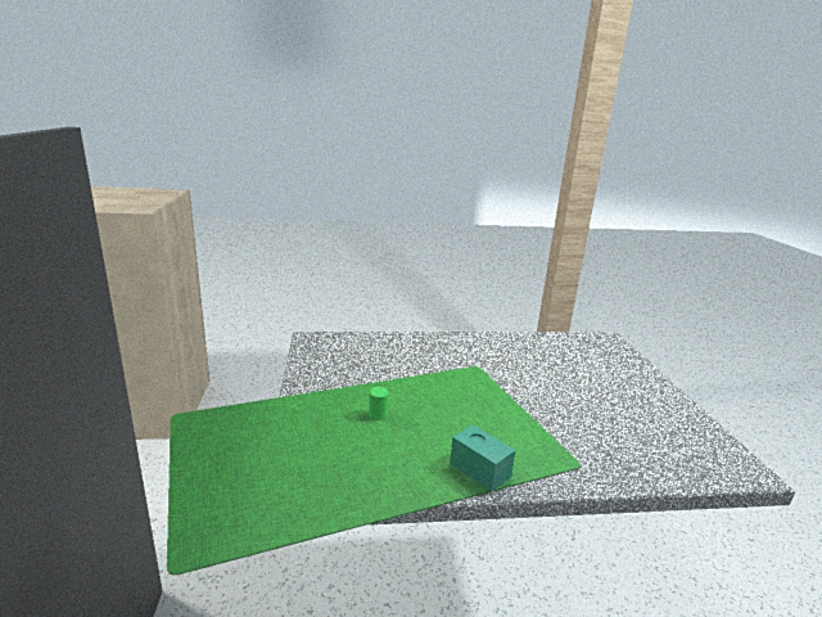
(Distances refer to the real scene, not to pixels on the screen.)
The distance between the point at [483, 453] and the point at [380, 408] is 19.0 cm.
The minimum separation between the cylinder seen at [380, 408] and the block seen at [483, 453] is 13.7 cm.
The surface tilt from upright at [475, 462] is 0°.
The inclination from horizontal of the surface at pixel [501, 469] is 89°.
